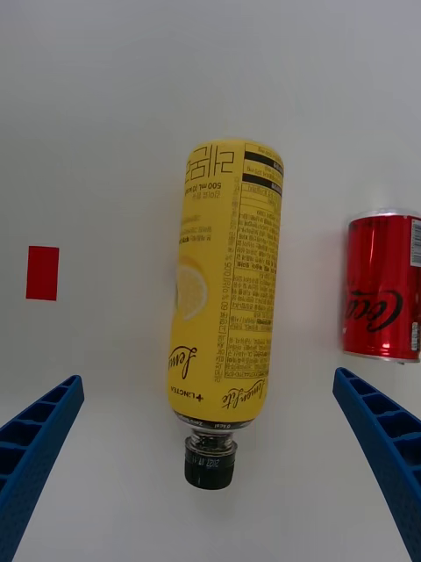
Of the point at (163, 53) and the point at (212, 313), the point at (212, 313) is higher.
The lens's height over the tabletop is 24.6 centimetres.
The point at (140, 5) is 0.0 centimetres above the tabletop.
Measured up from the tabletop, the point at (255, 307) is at 6.2 centimetres.
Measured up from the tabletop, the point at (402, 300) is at 5.1 centimetres.
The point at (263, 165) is 6.3 centimetres above the tabletop.
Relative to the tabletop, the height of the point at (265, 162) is 6.3 centimetres.
